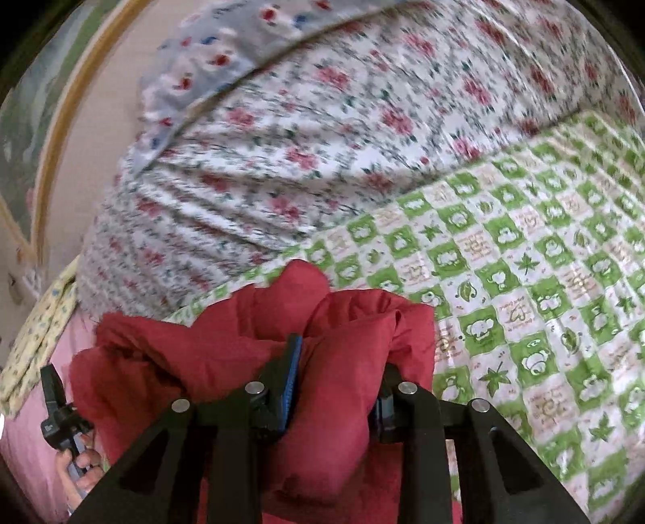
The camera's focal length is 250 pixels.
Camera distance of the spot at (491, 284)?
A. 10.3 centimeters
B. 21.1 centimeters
B
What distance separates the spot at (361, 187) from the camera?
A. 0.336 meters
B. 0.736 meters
A
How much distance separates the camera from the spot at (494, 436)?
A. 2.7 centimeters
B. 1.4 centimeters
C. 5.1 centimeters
C
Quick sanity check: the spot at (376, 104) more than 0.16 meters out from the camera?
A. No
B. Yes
B
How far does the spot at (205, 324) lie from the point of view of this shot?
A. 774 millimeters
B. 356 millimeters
B
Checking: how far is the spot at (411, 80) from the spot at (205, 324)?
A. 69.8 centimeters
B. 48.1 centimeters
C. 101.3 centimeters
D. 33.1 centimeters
B
